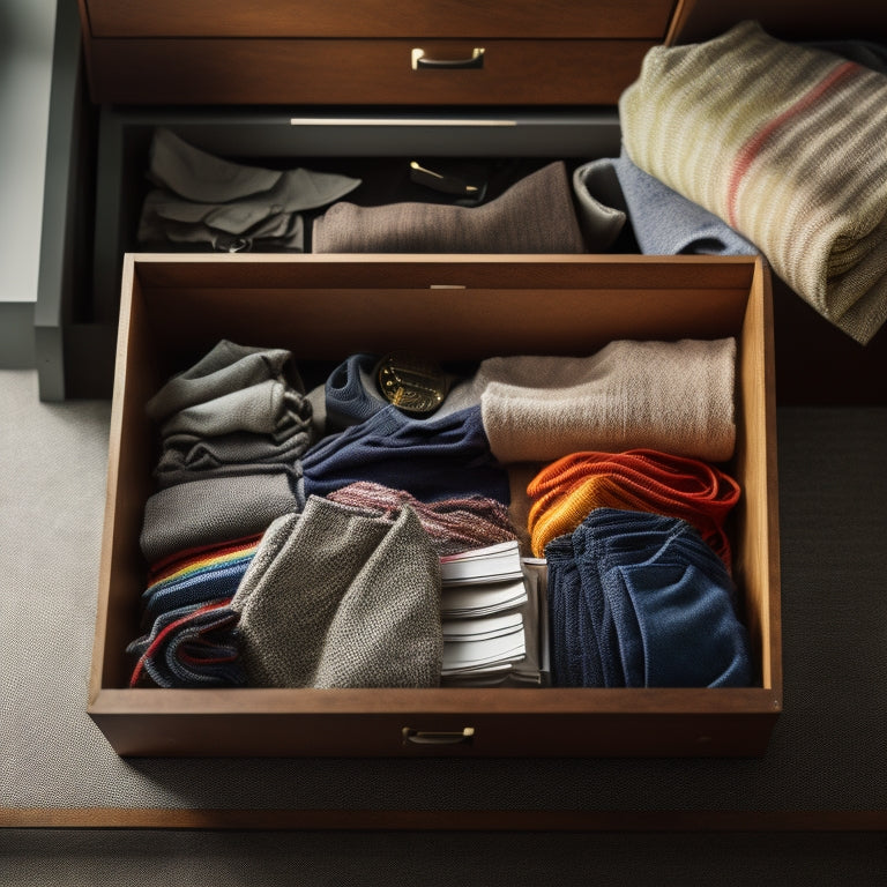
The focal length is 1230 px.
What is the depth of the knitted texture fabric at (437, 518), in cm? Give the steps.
Edge pixels: (326, 498), (511, 521)
Real size: about 20.6 cm
Size in the image = sqrt((511 - 326)^2 + (521 - 498)^2) = 186 px
Depth = focal length * real size / size in the image = 1230 * 20.6 / 186 = 136.2 cm
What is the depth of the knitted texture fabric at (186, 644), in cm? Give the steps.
Edge pixels: (129, 646), (242, 646)
Real size: about 11.3 cm
Size in the image = 242 - 129 = 113 px
Depth = focal length * real size / size in the image = 1230 * 11.3 / 113 = 123.0 cm
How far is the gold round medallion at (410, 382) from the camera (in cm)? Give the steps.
Edge pixels: (375, 372), (445, 400)
Real size: about 9.0 cm
Size in the image = sqrt((445 - 375)^2 + (400 - 372)^2) = 75 px
Depth = focal length * real size / size in the image = 1230 * 9.0 / 75 = 147.6 cm
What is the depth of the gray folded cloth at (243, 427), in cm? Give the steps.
Edge pixels: (160, 443), (313, 423)
Real size: about 17.4 cm
Size in the image = sqrt((313 - 160)^2 + (443 - 423)^2) = 154 px
Depth = focal length * real size / size in the image = 1230 * 17.4 / 154 = 139.0 cm
